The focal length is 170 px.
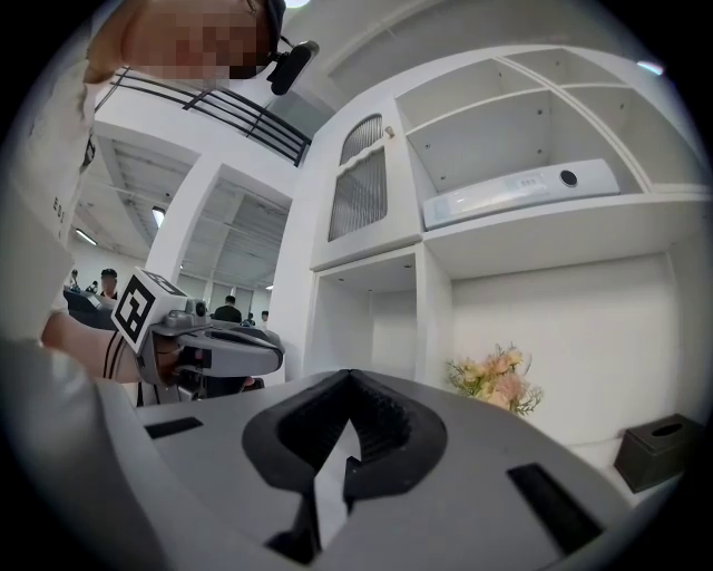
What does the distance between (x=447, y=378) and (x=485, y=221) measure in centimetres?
30.0

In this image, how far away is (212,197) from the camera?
1.615 metres

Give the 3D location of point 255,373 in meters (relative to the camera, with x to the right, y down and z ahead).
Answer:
(-0.095, 0.084, 0.141)

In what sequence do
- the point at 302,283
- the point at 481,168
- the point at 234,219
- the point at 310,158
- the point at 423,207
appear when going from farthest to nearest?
the point at 234,219 > the point at 310,158 > the point at 302,283 > the point at 481,168 > the point at 423,207

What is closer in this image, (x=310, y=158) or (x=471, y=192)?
(x=471, y=192)

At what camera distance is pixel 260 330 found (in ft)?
2.110

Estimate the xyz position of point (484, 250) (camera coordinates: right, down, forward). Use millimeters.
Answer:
(232, -65, 250)

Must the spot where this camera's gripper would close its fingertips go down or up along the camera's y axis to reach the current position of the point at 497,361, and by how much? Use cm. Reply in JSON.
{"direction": "down", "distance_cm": 8.9}

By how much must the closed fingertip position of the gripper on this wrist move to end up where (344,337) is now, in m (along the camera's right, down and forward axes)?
(-0.016, 0.091, 0.360)

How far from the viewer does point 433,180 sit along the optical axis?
0.443 m

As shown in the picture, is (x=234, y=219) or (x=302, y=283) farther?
(x=234, y=219)

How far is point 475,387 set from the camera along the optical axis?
24.7 centimetres

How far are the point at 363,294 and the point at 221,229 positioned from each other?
9.377 feet

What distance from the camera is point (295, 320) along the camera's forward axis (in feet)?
3.072

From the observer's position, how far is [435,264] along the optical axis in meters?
0.290

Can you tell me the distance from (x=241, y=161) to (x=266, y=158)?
0.297 metres

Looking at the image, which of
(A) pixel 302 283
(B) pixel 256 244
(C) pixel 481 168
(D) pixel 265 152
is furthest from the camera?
(B) pixel 256 244

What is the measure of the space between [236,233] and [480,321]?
3.239 m

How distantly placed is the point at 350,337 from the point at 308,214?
102.7cm

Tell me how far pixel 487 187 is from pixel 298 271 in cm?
103.2

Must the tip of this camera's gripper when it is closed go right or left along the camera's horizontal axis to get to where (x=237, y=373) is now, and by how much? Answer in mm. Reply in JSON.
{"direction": "left", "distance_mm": 105}

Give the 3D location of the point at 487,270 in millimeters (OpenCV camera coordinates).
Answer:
(313, -38, 330)

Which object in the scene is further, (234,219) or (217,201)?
(234,219)

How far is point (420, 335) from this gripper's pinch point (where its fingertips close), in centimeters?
15.7

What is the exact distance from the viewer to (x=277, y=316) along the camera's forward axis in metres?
1.125

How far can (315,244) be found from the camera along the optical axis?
1.466 ft

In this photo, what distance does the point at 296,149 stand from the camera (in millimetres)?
1884
